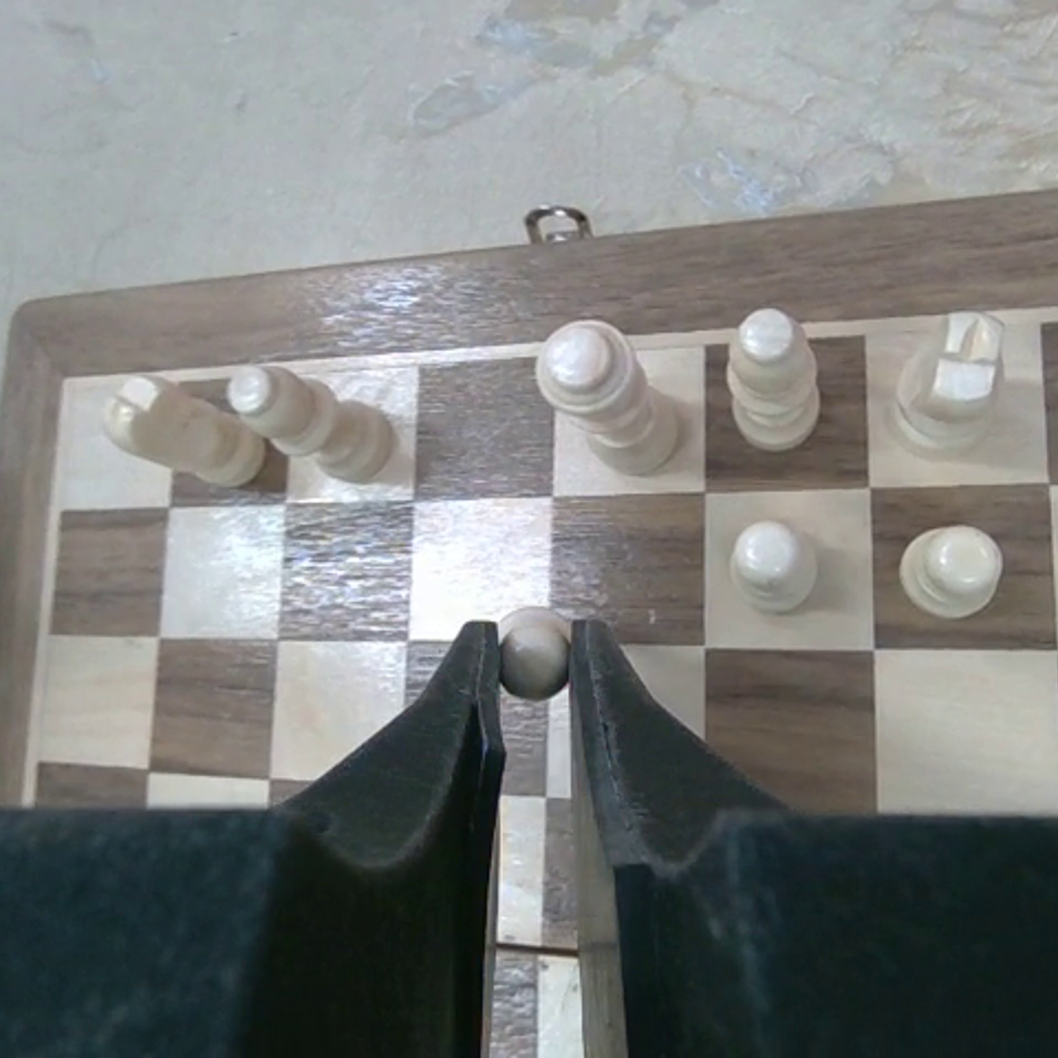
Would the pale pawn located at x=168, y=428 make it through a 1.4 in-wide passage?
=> yes
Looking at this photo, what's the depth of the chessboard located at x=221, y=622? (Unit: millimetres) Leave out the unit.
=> 212
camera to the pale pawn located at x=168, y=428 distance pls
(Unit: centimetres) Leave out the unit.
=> 18.7
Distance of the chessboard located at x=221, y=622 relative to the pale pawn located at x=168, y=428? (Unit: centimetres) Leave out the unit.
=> 4.7
